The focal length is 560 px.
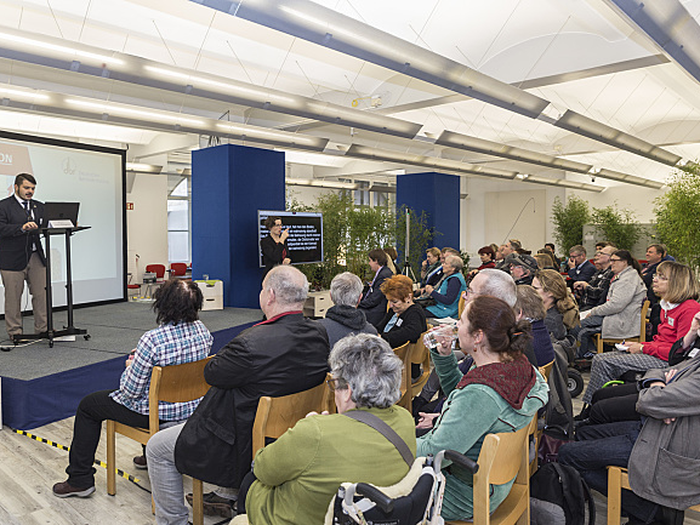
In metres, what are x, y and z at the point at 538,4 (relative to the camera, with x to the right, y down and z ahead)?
(2.30, -3.16, 6.92)

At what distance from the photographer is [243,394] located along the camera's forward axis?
2530mm

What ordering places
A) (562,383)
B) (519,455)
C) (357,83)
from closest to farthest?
(519,455) → (562,383) → (357,83)

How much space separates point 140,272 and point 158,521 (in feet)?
41.9

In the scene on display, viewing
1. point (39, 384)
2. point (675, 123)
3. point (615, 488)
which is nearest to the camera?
point (615, 488)

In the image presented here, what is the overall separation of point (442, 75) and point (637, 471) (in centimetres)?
459

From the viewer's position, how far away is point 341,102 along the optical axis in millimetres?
10241

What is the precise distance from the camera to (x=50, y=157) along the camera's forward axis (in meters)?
8.02

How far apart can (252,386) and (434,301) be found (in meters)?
4.35

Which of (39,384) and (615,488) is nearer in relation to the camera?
(615,488)

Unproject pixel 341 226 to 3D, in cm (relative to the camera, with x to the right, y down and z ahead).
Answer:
(-17, -74, 1146)

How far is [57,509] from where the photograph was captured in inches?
121

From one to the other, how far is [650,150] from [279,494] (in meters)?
12.3

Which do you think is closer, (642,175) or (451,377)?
(451,377)

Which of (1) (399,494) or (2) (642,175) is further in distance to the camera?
(2) (642,175)

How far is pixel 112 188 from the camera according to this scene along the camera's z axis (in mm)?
9064

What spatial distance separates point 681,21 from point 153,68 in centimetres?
491

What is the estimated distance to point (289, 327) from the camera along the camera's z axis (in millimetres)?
2591

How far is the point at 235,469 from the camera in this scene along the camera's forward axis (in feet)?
8.38

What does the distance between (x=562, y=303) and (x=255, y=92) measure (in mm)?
4252

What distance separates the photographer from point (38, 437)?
415 centimetres

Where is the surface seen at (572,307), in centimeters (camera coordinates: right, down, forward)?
(187, 38, 477)

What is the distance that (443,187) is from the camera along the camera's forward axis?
50.1 ft
